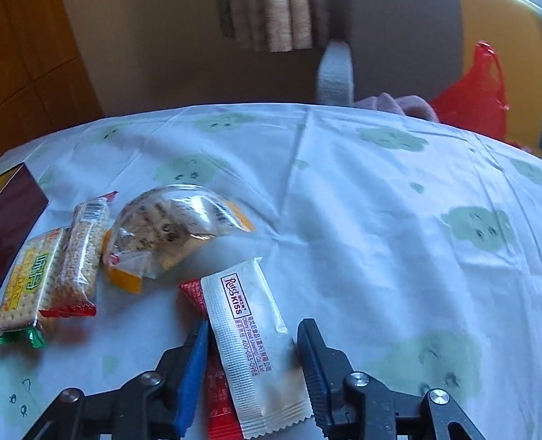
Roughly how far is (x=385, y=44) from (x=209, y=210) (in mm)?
840

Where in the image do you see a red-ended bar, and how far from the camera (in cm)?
(81, 254), 13.9 cm

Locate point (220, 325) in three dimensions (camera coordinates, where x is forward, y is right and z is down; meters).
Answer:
(0.111, -0.021, 0.045)

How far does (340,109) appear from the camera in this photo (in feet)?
0.948

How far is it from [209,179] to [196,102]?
1269 mm

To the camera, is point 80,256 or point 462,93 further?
point 462,93

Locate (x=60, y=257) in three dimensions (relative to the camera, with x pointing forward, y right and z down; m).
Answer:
(0.142, -0.137, 0.020)

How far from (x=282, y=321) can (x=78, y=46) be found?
190.5 cm

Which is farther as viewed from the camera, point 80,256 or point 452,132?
point 452,132

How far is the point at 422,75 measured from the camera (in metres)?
0.687

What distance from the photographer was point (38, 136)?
103.7cm

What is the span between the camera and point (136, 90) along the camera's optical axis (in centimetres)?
131.8

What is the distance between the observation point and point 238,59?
1087mm

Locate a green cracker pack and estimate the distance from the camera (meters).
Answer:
(25, 285), 0.129 meters

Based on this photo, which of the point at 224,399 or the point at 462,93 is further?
the point at 462,93

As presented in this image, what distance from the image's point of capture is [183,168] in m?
0.230

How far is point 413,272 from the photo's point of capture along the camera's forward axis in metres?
0.137

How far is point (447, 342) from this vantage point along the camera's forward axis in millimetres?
106

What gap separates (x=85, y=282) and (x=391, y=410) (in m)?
0.157
